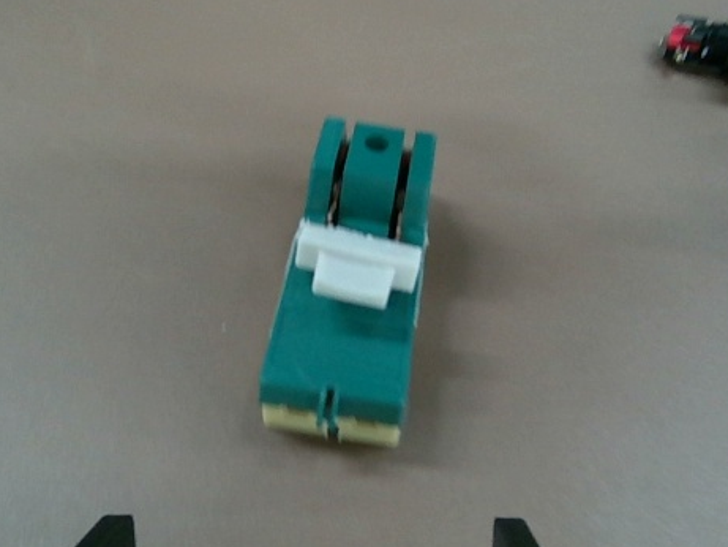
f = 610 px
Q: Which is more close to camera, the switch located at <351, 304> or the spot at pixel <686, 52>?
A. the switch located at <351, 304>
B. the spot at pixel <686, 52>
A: A
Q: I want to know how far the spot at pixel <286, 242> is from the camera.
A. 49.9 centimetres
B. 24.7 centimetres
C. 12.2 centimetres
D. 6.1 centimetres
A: B
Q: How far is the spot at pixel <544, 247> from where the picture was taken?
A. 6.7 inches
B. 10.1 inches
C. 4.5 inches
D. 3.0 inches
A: B
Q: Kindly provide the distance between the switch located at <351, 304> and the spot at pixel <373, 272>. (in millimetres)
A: 13 millimetres
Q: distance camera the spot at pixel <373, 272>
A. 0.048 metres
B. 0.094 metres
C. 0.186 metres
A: C
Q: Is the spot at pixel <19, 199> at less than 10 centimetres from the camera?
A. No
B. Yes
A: A
